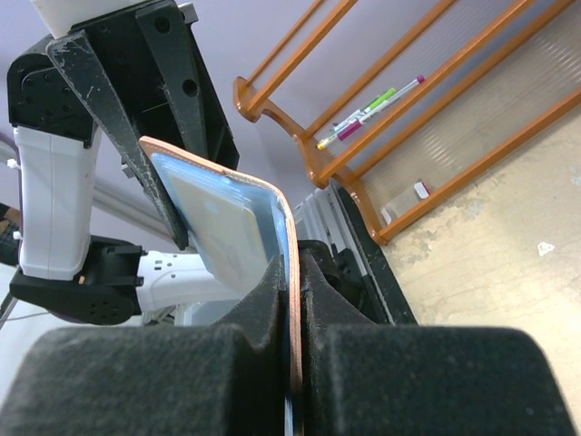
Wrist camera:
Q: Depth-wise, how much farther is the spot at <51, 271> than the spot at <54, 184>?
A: about 5.4 cm
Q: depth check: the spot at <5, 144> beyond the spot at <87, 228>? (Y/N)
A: Y
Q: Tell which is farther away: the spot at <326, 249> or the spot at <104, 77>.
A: the spot at <326, 249>
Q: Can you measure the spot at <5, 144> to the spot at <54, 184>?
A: about 37.5 cm
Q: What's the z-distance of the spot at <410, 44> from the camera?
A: about 52.8 cm
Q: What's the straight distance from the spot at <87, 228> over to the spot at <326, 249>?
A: about 30.1 cm
